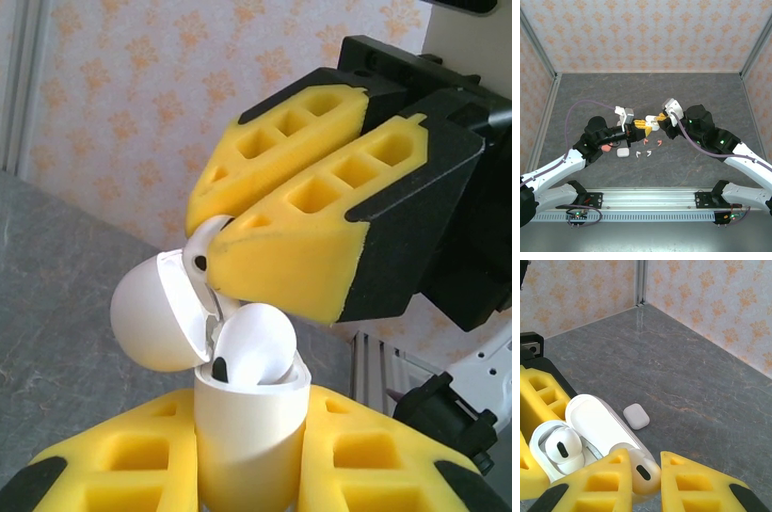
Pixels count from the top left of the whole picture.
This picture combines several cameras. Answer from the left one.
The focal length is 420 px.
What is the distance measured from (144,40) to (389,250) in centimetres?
69.2

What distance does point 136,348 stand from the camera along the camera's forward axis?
6.9 cm

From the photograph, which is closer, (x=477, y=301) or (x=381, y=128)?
(x=381, y=128)

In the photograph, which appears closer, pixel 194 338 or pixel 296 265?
pixel 194 338

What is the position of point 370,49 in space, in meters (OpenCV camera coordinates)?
(0.039, -0.070, 0.143)

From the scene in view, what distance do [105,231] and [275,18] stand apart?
430 mm

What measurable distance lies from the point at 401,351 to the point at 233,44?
0.581m

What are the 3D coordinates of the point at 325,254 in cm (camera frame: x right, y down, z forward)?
(1.6, 0.0, 9.9)

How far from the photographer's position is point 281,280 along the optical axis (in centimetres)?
10.6

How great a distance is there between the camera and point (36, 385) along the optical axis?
40.2 cm

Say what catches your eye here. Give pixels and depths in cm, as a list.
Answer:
- open charging case [249, 421]: 6.7 cm

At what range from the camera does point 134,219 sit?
782 millimetres

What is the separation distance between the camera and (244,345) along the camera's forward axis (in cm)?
7.4

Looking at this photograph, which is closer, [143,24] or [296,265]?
[296,265]

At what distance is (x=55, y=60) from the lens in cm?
71.2

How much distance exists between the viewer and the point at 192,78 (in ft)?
2.201

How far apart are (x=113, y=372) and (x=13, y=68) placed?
1.890ft

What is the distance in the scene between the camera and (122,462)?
0.222 ft
